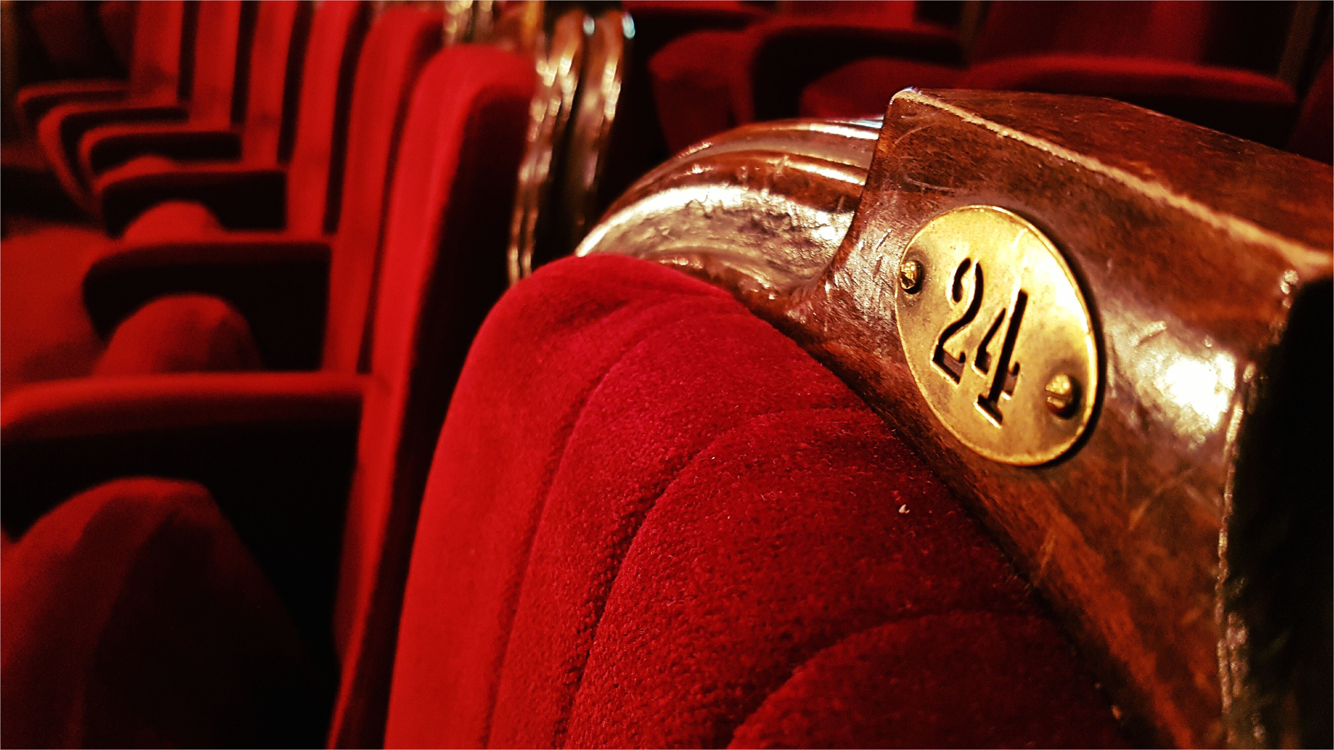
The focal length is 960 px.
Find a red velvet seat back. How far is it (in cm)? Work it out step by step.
Position in the image: (423, 339)
Edge pixels: (343, 745), (482, 51)
Size in the image = √((482 − 343)² + (745 − 51)²) = 708 px
Actual size ≈ 41.2 cm
Depth = focal length × actual size / size in the image = 960 × 41.2 / 708 = 55.9 cm
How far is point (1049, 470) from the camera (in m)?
0.202
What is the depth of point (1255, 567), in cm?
18.0
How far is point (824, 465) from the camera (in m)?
0.236
